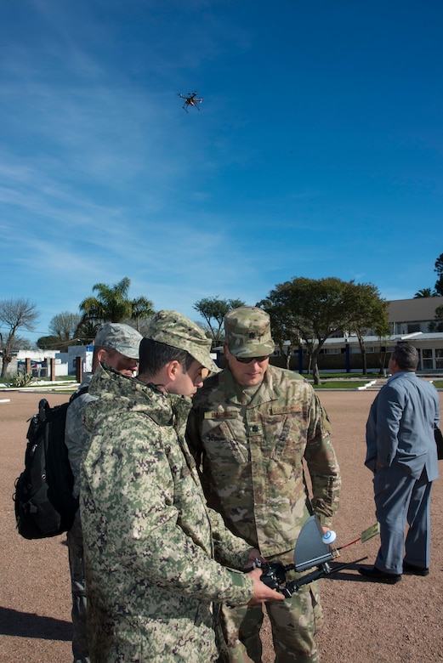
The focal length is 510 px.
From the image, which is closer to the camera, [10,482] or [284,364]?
[10,482]

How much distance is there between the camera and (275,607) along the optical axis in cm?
246

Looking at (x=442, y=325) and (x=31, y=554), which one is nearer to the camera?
(x=31, y=554)

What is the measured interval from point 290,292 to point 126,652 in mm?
33146

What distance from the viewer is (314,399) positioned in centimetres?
279

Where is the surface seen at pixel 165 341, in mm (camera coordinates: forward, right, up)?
(1863, -206, -36)

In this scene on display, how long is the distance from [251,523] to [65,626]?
196 centimetres

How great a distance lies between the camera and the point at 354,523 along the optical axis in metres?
5.47

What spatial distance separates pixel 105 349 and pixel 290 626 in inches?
73.2

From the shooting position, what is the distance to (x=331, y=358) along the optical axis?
163 ft

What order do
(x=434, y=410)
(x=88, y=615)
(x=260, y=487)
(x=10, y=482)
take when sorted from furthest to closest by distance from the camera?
1. (x=10, y=482)
2. (x=434, y=410)
3. (x=260, y=487)
4. (x=88, y=615)

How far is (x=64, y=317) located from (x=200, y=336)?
78273 millimetres

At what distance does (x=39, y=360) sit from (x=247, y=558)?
189 feet

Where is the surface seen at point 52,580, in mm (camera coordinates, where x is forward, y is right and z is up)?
(4336, -1442, -2119)

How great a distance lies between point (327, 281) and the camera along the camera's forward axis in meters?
33.5

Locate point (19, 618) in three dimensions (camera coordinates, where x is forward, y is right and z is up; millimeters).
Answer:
(3705, -1467, -2090)

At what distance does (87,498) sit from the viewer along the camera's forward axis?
5.29 ft

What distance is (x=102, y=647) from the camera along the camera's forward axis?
1.67 m

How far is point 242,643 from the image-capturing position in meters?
2.51

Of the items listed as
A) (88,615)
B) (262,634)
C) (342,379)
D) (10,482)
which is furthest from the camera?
(342,379)

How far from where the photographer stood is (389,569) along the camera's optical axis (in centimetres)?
413

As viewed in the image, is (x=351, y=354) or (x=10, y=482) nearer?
(x=10, y=482)

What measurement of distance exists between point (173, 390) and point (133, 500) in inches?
17.4
